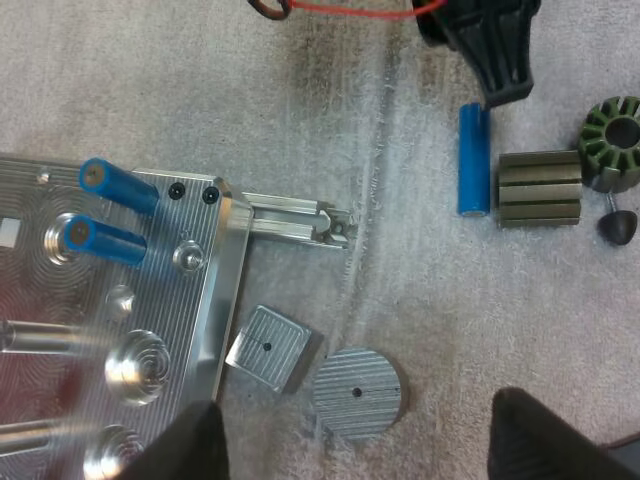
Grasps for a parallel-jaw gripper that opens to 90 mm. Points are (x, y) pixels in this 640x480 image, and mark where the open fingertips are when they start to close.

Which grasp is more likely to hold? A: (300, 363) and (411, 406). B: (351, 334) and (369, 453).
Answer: B

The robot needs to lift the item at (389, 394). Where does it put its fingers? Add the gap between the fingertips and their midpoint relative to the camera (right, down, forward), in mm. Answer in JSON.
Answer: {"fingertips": [[352, 331], [376, 454]], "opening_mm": 70, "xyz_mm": [18, 81, 352]}

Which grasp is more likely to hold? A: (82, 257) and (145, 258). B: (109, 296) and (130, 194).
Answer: A

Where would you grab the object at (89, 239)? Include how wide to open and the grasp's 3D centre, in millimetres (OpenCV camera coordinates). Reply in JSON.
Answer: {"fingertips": [[75, 268], [159, 233]], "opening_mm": 54, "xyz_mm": [-118, 0, 335]}

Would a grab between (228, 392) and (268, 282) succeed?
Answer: No

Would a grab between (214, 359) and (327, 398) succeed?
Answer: No

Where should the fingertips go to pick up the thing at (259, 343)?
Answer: [[262, 399], [297, 294]]

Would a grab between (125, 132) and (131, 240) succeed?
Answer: No

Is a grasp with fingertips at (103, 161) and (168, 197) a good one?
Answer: Yes

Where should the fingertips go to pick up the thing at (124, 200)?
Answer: [[79, 192], [180, 178]]

